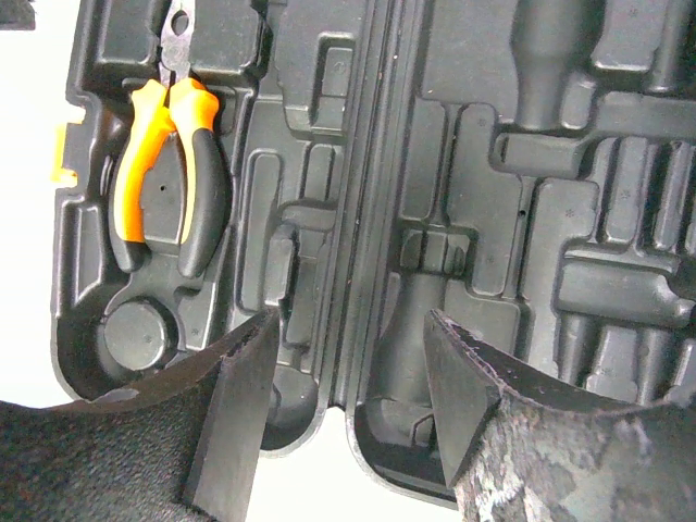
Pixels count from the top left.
(1) Give the handle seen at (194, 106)'s coordinates in the camera frame, in cm, with axes x forward, y left, z up.
Solution: (19.6, 7.3, 7.4)
